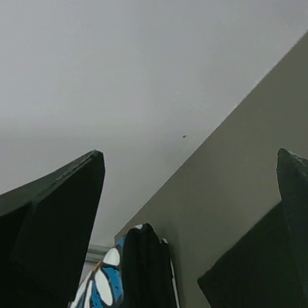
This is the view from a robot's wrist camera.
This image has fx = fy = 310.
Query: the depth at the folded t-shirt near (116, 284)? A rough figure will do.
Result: ~17 inches
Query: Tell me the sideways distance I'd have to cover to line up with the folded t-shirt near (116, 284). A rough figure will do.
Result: left: 4 inches
